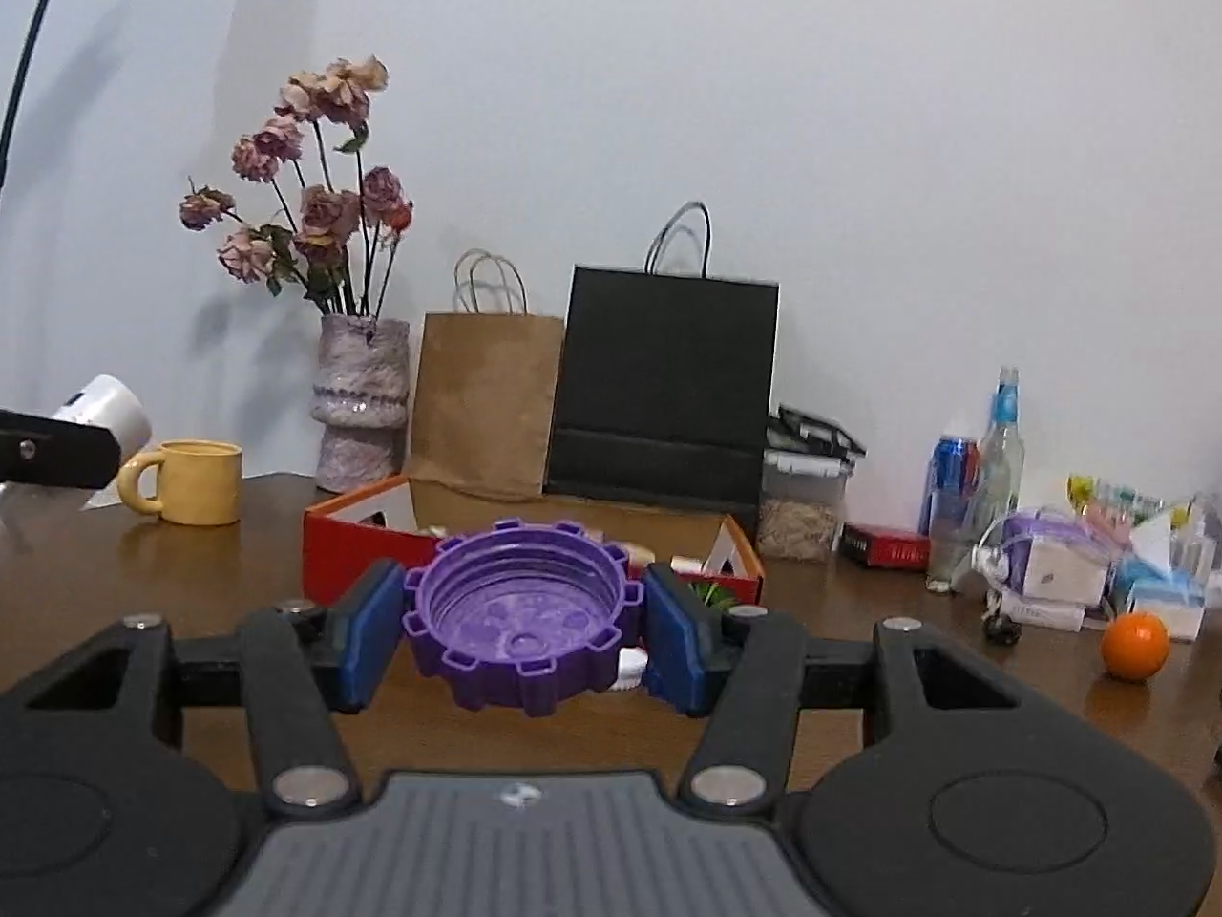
1. Is it the cardboard box @ (x=343, y=537) or the purple toothed lid that's farther from the camera?
cardboard box
2. Let's figure out how wide the purple toothed lid is. Give it in inches.
1.7
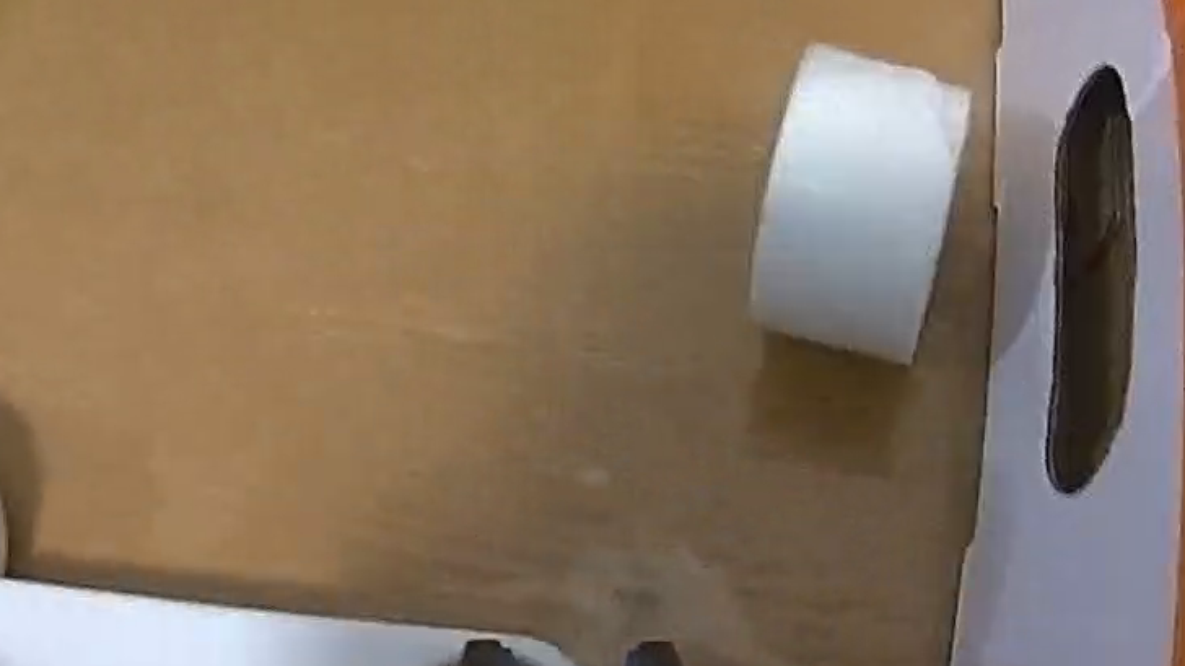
3. Is it the box @ (x=310, y=197) or the white roll @ (x=870, y=145) that's farther from the camera?
box
4. Let's figure out how wide the white roll @ (x=870, y=145) is. Give it in inches.
1.0
